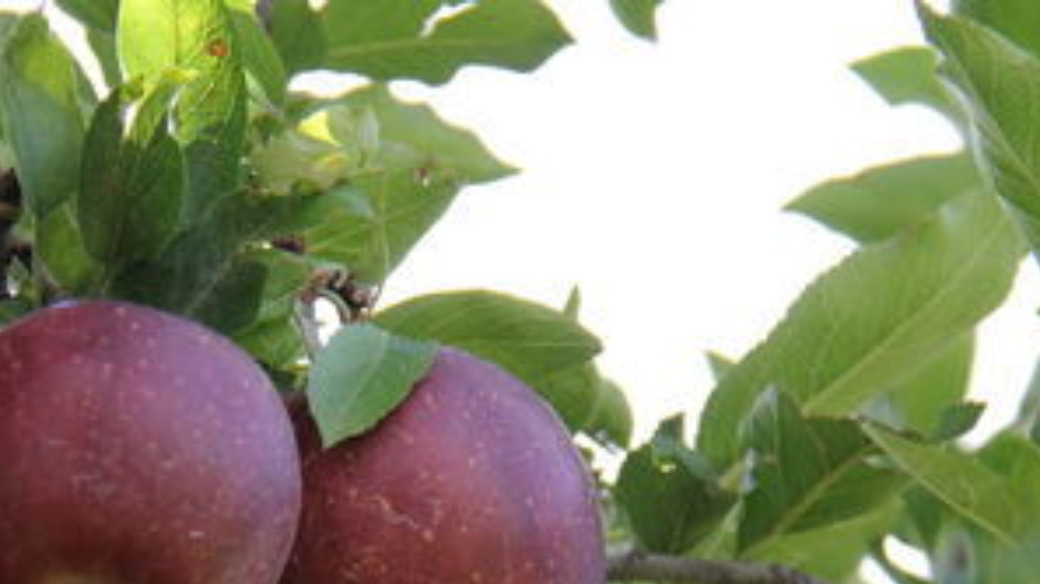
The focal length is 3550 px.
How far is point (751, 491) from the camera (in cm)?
75.3
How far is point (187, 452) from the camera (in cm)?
57.8
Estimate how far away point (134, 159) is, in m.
0.617
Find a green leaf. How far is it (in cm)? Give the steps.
Pixel: (873, 319)
Endpoints: (698, 438), (1010, 229)
Size in the image = √((1010 - 698)² + (438 - 229)²) = 376 px
Real size ≈ 8.1 cm
Depth = focal length · real size / size in the image = 3550 · 8.1 / 376 = 76.5 cm
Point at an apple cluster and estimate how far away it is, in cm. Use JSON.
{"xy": [264, 554], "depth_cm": 58.4}
